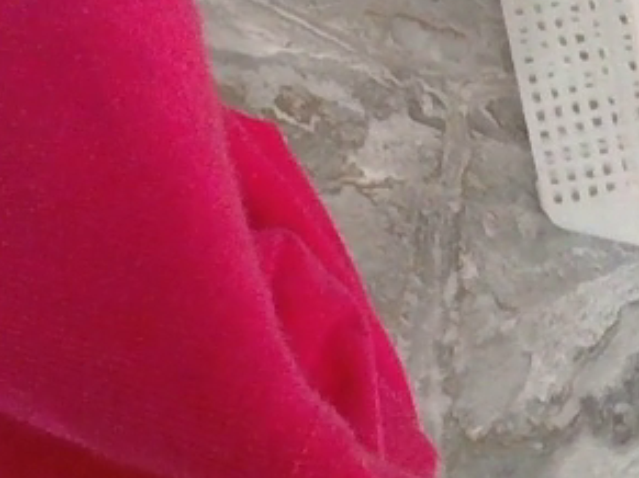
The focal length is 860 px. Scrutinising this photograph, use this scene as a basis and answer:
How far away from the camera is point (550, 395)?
45.2cm

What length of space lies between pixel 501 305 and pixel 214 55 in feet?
0.630

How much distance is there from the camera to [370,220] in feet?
1.286

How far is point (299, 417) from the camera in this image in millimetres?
79

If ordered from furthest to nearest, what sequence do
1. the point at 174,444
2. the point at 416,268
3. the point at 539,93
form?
the point at 539,93, the point at 416,268, the point at 174,444

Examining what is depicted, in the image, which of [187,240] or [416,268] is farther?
[416,268]

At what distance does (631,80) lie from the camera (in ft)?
1.179

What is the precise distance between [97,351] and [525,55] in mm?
388

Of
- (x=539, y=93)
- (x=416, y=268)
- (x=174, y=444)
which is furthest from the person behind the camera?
(x=539, y=93)

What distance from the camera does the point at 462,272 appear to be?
1.387ft

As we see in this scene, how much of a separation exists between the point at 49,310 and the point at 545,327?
0.397 metres

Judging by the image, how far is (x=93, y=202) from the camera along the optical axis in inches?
3.49

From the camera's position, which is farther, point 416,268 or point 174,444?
point 416,268

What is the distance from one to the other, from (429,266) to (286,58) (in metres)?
0.118

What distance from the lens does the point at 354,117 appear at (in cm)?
39.3

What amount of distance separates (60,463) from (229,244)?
41mm

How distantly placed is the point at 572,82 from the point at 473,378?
0.494ft

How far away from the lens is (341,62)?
1.286ft

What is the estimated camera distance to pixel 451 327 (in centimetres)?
41.4

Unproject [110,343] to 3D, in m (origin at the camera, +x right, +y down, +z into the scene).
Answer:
(-0.020, 0.010, 0.086)

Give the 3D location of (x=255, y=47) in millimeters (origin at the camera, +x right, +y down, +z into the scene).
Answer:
(-26, -80, 366)

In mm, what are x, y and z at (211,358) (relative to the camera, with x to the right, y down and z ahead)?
(-10, 11, 82)
